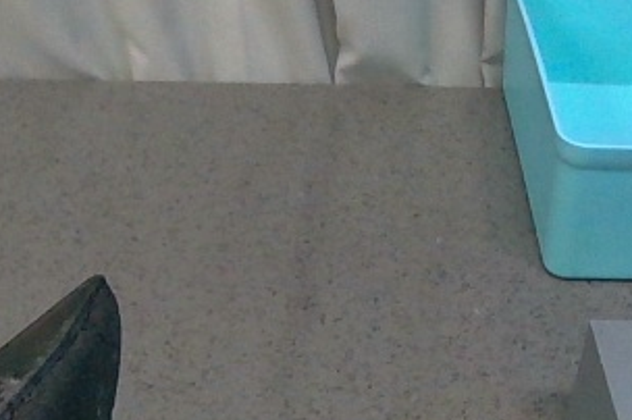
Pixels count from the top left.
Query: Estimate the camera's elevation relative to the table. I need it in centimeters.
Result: about 33.3 cm
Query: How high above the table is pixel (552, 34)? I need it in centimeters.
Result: about 4.8 cm
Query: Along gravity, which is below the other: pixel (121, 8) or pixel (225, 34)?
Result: pixel (225, 34)
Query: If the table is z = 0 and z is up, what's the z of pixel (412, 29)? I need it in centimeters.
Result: about 5.2 cm
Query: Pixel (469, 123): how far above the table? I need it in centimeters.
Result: about 0.0 cm
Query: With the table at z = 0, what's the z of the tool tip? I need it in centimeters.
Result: about 26.1 cm
